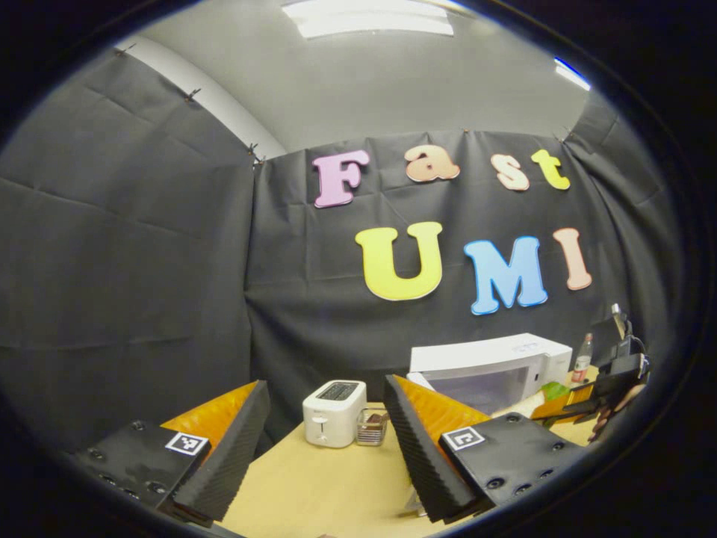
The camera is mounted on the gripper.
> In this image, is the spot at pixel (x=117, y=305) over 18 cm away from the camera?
yep
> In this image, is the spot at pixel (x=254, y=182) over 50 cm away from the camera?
yep
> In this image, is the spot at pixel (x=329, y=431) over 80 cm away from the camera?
nope
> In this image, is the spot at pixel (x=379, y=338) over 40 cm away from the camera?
yep
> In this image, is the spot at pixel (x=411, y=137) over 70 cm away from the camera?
yep
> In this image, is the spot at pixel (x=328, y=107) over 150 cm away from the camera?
yep
